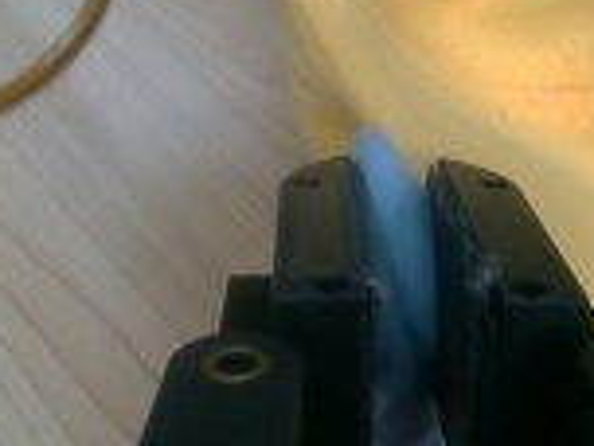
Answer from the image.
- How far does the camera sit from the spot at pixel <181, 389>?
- 7.0 cm
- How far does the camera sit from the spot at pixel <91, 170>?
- 25.0 cm
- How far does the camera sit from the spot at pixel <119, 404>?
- 22.7 cm
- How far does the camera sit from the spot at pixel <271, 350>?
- 7.5 cm
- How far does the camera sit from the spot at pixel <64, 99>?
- 25.6 cm
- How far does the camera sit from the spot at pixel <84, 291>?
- 23.6 cm
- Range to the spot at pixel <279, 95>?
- 27.3 cm
